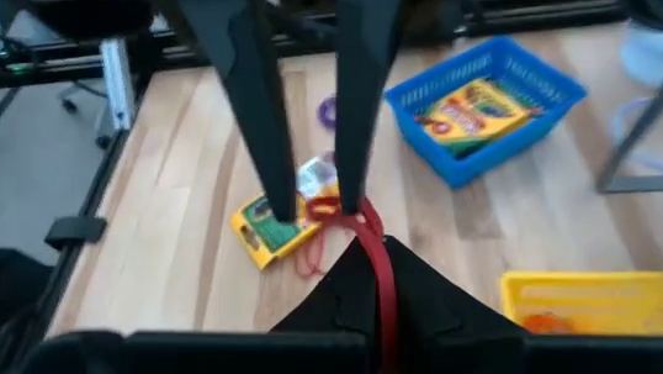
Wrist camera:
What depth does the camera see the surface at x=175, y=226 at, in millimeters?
The surface at x=175, y=226 sits about 399 millimeters away.
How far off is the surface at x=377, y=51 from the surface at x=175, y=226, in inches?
Approximately 14 inches.
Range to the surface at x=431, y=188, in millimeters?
386 millimeters.
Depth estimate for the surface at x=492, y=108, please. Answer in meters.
Depth: 0.40 meters.
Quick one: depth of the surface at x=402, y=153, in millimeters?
It's roughly 417 millimeters from the lens.
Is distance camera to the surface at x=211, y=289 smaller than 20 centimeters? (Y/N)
N.
